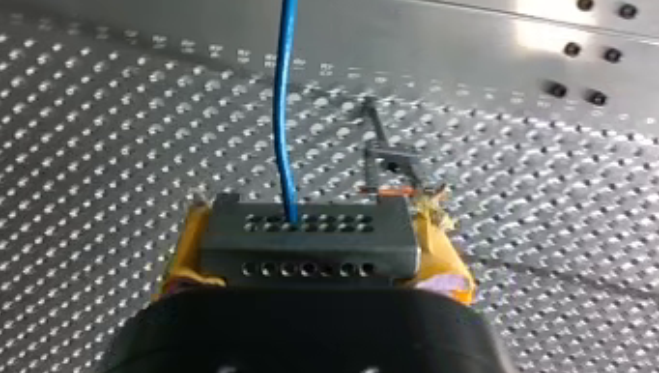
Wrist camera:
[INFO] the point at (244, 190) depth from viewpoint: 47.9 cm
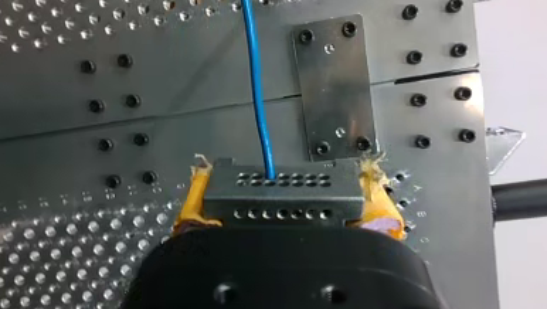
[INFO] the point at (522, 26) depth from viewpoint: 33.0 cm
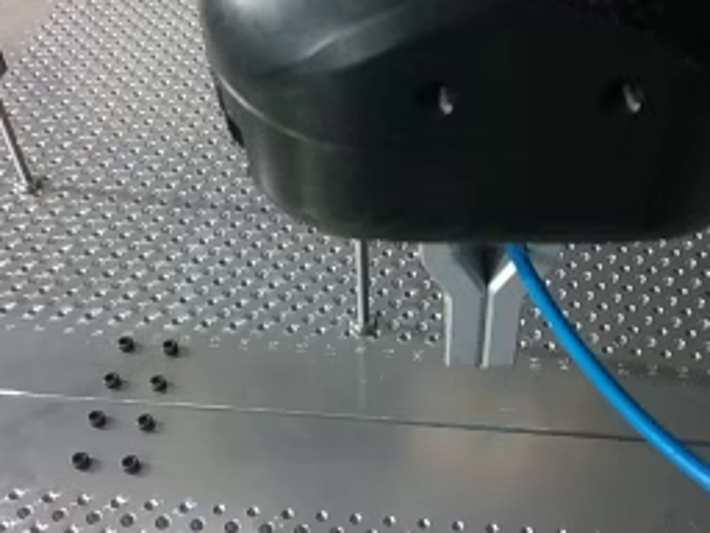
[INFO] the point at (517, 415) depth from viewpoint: 53.7 cm
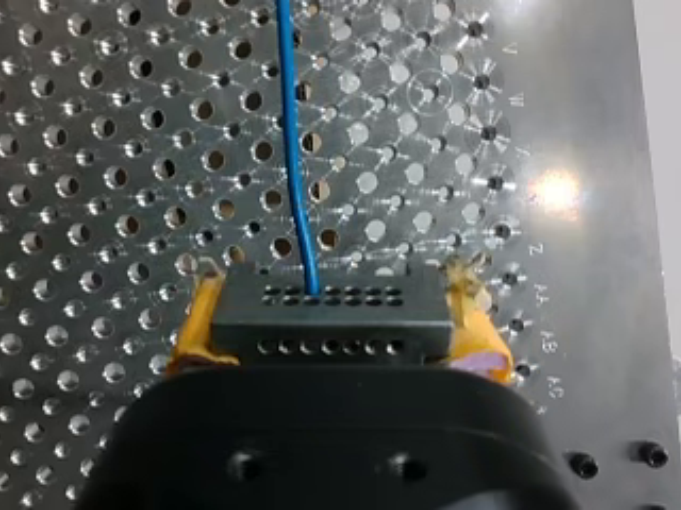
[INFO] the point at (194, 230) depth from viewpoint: 27.7 cm
